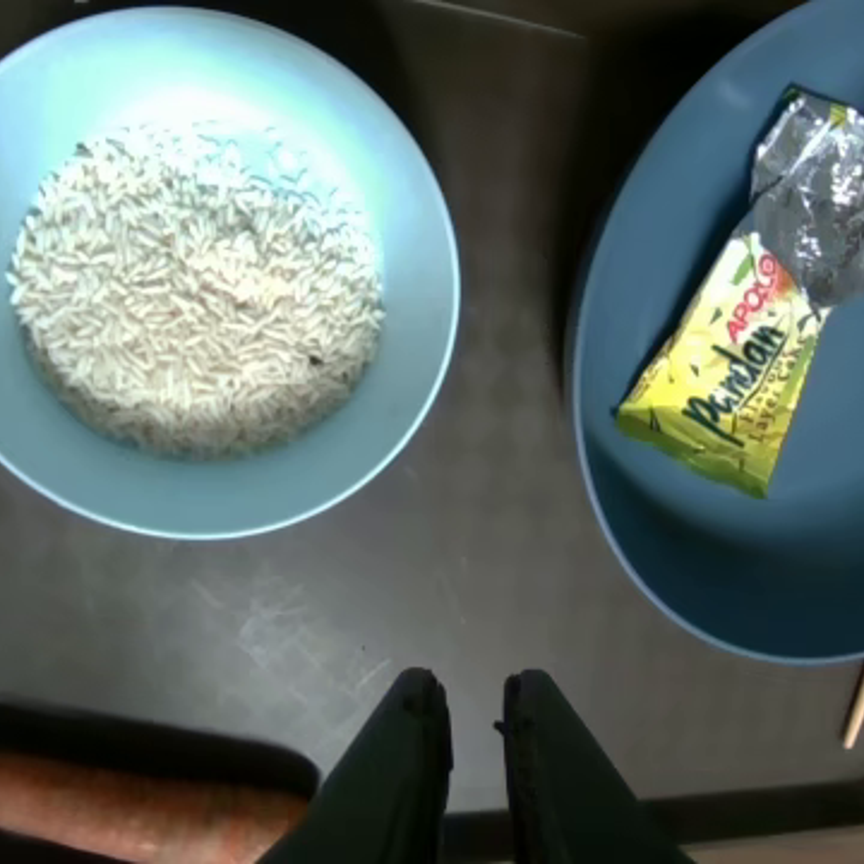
To slide the yellow snack wrapper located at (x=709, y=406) away from the centre of the photo, which side of it should you push on, left or right? Left
In a 1x2 grid whose cells are indexed by increasing x, which cell contains the yellow snack wrapper, column 1 or column 0? Column 1
